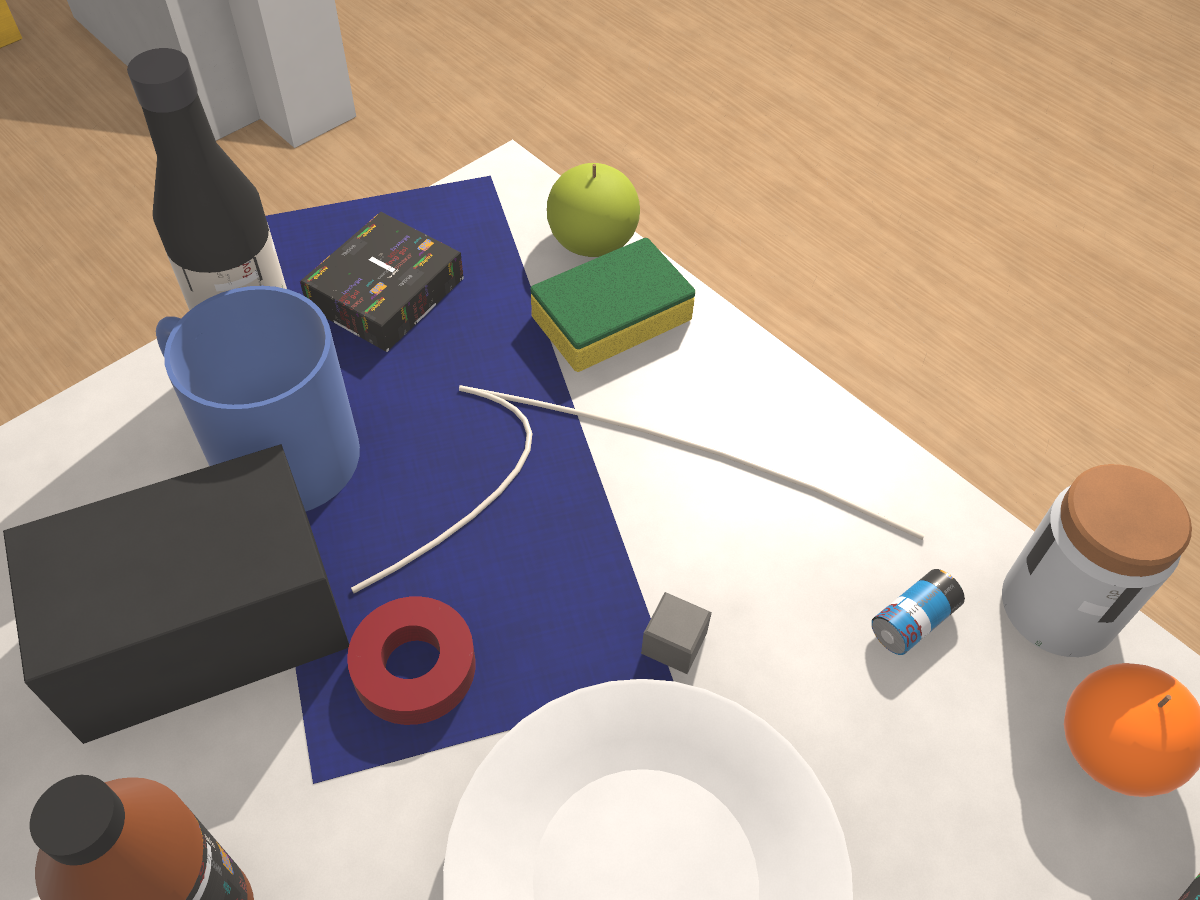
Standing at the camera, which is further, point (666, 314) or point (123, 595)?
point (666, 314)

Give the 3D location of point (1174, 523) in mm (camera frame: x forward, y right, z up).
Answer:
(562, 291, -37)

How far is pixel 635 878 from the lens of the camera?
0.554 meters

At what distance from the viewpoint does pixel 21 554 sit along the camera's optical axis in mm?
566

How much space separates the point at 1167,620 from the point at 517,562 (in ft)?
3.409

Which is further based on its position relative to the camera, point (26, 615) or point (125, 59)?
point (125, 59)

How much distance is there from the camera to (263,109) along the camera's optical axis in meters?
1.849

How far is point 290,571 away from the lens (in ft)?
1.850

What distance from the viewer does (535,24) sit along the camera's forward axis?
2.067 meters

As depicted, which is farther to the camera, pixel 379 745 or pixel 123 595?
pixel 379 745

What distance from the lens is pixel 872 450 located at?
71.7 centimetres

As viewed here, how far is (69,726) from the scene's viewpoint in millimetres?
572

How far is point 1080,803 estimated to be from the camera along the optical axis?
58.6cm

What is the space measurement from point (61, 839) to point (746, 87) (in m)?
1.808

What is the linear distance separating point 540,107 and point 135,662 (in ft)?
5.072

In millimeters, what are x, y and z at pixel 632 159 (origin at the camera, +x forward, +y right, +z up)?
(1850, 54, 484)

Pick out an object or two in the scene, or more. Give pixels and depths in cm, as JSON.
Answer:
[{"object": "mug", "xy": [259, 365], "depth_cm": 69.2}]

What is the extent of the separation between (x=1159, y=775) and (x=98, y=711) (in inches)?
21.08
